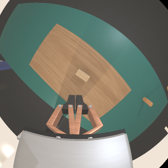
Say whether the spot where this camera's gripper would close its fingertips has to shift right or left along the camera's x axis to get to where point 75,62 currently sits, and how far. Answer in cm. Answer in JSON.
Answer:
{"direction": "left", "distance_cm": 2.6}

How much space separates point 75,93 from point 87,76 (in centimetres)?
12.1

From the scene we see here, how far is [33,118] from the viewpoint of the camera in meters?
1.31

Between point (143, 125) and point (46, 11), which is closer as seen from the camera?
point (46, 11)

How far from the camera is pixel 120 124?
0.43 meters

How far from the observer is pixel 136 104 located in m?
0.38

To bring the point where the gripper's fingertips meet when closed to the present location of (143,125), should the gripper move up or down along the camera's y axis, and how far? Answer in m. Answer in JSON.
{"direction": "down", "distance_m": 0.318}

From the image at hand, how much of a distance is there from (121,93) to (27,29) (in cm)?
74.1

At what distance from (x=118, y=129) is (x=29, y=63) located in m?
0.77

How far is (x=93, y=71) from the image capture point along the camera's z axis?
36.0cm

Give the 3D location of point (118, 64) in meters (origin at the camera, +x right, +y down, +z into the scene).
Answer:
(0.174, -0.098, 0.341)

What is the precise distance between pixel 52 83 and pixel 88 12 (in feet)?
3.77

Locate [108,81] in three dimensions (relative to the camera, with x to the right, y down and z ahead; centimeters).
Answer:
(12.5, -1.5, 36.5)

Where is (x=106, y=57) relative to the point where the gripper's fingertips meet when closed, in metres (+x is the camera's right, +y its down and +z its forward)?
(0.126, -0.155, 0.212)

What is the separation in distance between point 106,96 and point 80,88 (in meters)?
0.14

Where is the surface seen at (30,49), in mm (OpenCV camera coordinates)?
(-337, -229, 352)

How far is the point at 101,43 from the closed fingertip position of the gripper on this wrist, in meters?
0.32

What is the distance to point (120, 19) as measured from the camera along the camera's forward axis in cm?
72.5

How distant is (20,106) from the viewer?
4.213 ft

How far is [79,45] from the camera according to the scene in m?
0.33

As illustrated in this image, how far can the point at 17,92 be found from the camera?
118.9 centimetres

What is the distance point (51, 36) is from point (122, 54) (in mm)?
391

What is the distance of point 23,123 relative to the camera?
4.779 ft

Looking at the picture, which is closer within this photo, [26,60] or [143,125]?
[26,60]
